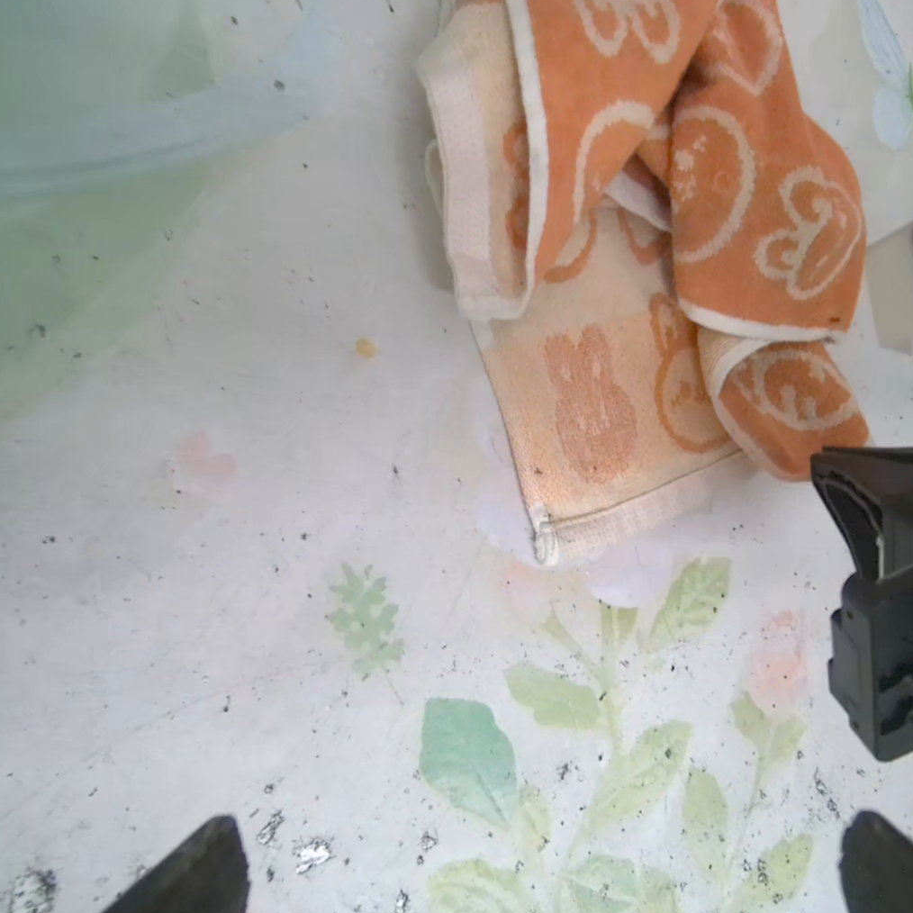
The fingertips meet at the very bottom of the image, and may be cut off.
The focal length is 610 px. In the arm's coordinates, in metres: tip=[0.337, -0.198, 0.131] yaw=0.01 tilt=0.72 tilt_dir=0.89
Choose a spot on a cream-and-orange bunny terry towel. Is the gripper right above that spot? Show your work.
Cream-and-orange bunny terry towel: at (650, 192)
Spot straight below the gripper: (363, 699)
Offset right in the picture ≈ 0.107 m
Offset up in the picture ≈ 0.179 m
Picture right, in the arm's axes = (cos(yaw), sin(yaw)) = (cos(0.01), sin(0.01)) = (1.000, 0.010)
Picture up, in the arm's axes = (-sin(yaw), cos(yaw)) = (-0.010, 1.000)
Move = offset right × picture right + offset up × picture up = 0.107 × (1.000, 0.010) + 0.179 × (-0.010, 1.000) = (0.105, 0.180) m
Goal = tip + move = (0.337, -0.198) + (0.105, 0.180) = (0.442, -0.018) m
Length of the move = √(0.105² + 0.180²) = 0.208 m
Lined up (within 0.02 m)? 0.208 ≥ 0.02, so no
